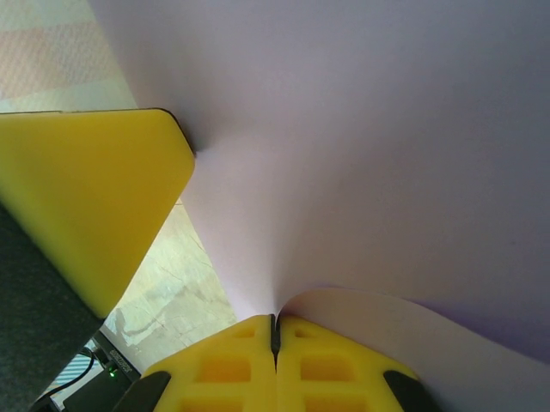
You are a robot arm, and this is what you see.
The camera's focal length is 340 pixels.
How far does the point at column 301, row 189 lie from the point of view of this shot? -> Approx. 0.066 metres.
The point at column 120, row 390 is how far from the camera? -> Approx. 0.362 metres.
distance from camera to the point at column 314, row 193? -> Approx. 0.064 metres.
